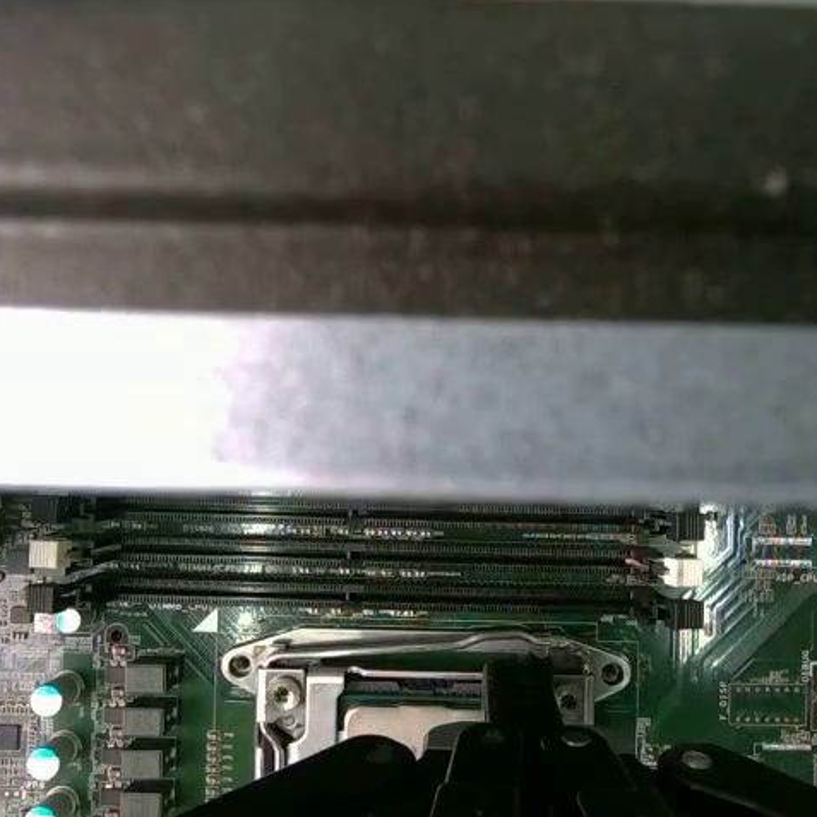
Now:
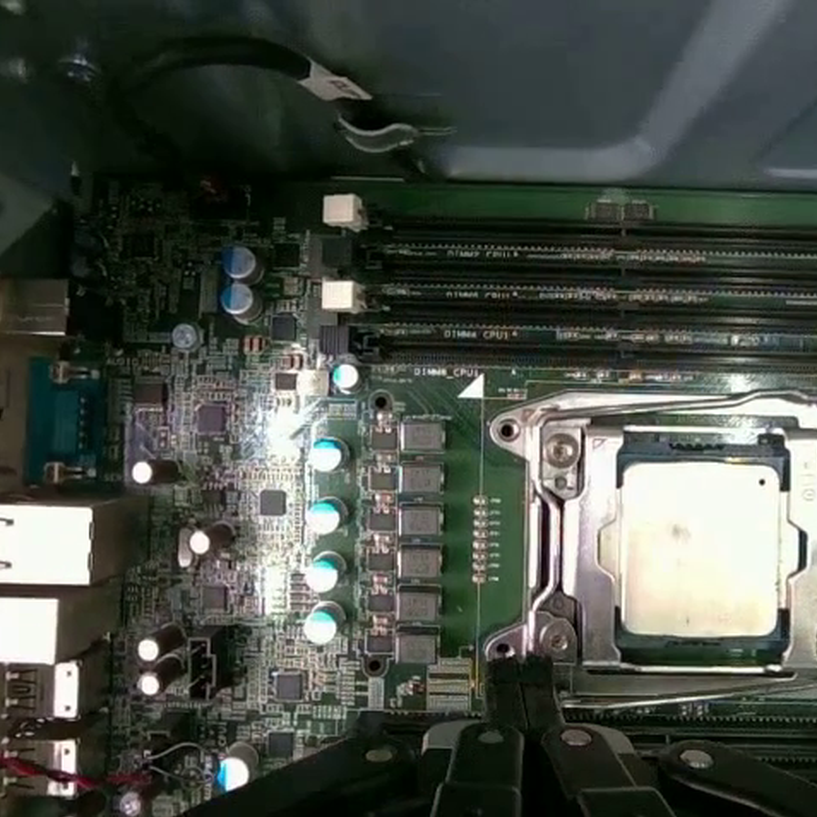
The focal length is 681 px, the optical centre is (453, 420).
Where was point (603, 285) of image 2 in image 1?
[335, 522]
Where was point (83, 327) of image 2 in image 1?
out of view
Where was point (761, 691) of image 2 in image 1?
out of view
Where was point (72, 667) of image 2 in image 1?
out of view
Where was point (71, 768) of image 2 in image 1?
out of view
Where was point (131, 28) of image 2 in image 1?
out of view
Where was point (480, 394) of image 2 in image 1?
[214, 628]
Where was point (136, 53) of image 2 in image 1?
out of view
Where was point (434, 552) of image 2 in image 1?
[155, 796]
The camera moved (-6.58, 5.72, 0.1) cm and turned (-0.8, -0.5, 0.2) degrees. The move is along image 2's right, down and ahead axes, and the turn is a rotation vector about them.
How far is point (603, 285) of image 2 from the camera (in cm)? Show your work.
Match in image 1: (335, 522)
Lens distortion: small
Corrected for the turn = (335, 522) rotated by (0.8, 0.5, -0.2) degrees = (342, 513)
Shift in x = 342 − 603 = -261 px
Pixels from centre = 342 − 453 = -111 px
Depth = (focal length × move right − pixels from centre × move ahead) / shift = (681 × (-6.58) − (-111) × 0.1) / (-261) = (-4480.98 − (-11.1)) / (-261) = -4469.88 / (-261) = 17.1 cm
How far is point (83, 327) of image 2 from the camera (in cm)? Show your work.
Match in image 1: out of view, so can't triangulate
Estimated depth ≈ 15.5 cm
